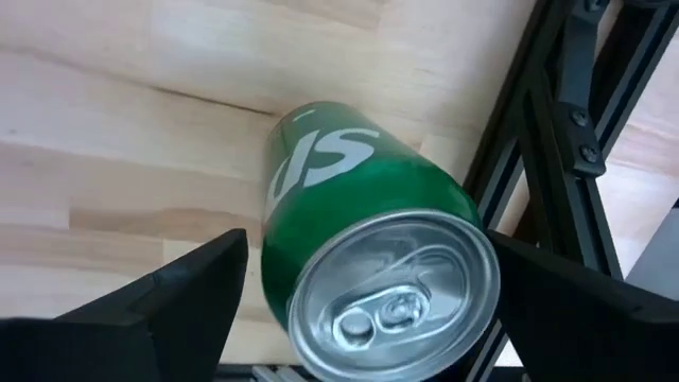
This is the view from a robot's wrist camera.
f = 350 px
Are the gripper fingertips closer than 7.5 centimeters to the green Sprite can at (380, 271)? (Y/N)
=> Y.
